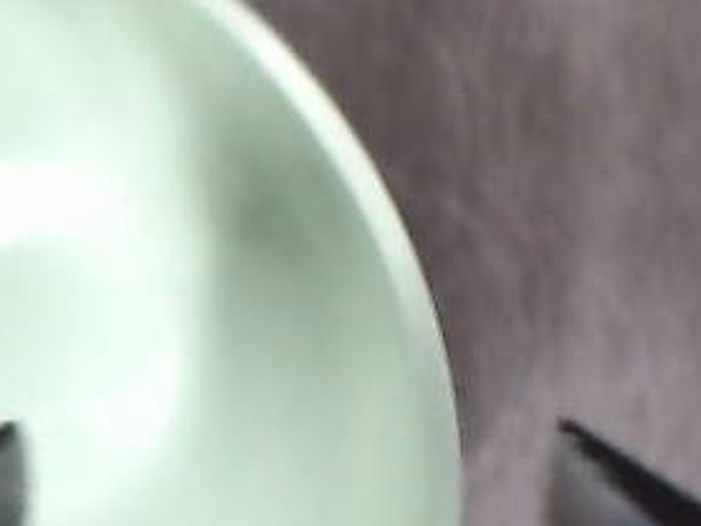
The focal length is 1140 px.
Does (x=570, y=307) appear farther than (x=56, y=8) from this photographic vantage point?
Yes

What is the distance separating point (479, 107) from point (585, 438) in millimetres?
61

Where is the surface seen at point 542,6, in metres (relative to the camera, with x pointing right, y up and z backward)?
(0.028, 0.038, -0.170)

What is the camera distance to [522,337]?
0.559 feet

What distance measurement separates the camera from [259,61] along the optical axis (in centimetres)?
12.6

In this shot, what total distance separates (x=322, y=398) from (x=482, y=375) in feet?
0.079

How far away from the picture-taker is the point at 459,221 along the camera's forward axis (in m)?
0.172

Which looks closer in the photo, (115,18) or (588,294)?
(115,18)

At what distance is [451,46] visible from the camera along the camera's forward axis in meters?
0.172

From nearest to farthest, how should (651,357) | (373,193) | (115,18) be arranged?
(373,193) → (115,18) → (651,357)

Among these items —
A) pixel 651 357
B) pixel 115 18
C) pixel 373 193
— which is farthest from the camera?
pixel 651 357

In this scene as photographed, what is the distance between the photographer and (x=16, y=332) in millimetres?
180

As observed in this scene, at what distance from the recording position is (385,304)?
0.131m

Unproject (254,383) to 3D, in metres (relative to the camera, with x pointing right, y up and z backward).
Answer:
(-0.015, -0.018, -0.174)

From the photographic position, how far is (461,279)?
17.2 centimetres

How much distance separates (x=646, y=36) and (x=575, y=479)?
0.075 metres

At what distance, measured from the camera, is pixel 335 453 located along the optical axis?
170 millimetres

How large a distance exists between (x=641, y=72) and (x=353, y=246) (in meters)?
0.050

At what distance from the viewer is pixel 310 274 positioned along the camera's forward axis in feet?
0.567

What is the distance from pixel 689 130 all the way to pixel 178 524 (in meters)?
0.097

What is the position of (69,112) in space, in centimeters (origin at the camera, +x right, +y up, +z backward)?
(-4.4, 2.4, -17.6)

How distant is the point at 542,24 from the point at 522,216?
29mm

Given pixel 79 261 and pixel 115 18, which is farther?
pixel 79 261
